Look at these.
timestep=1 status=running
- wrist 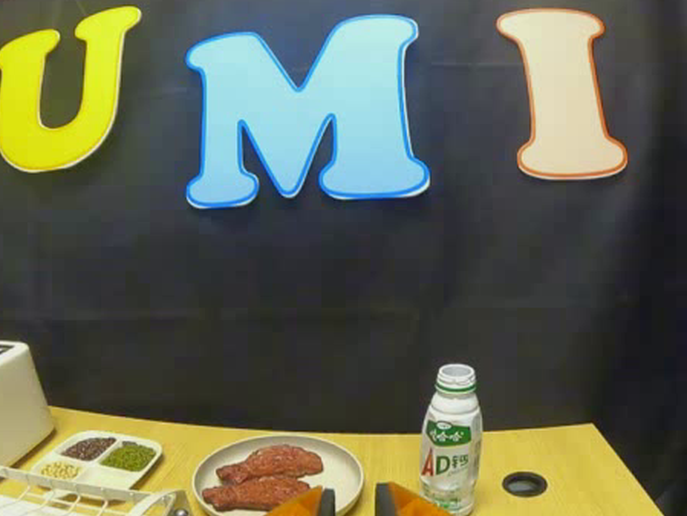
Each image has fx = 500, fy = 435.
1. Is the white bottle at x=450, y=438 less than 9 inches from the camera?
no
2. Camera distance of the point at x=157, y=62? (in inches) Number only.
26.5
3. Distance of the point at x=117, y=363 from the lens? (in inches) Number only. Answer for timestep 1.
28.4
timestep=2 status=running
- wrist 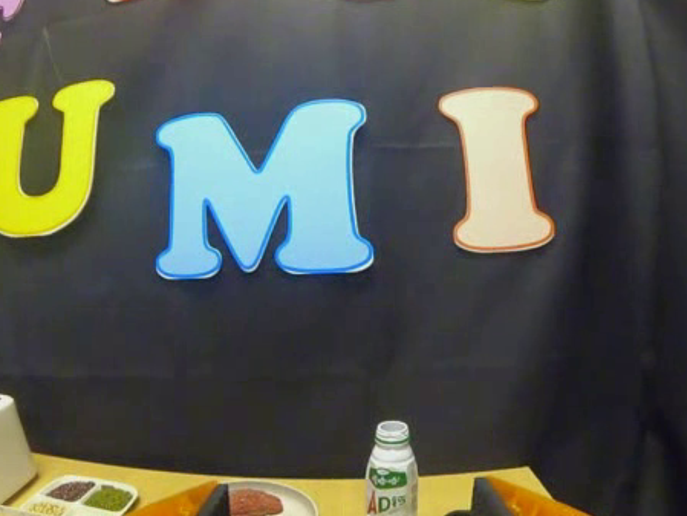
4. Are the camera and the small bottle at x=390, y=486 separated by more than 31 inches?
no
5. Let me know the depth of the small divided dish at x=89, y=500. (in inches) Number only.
22.4
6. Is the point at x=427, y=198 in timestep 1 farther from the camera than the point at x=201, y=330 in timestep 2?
no
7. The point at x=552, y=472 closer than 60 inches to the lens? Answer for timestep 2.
yes
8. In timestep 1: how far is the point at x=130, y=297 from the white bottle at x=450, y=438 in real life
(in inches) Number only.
20.6
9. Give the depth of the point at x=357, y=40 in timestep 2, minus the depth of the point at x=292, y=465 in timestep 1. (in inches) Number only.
8.1
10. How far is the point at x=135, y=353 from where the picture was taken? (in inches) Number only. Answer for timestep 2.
29.4
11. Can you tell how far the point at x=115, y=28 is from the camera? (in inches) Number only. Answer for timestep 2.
29.9
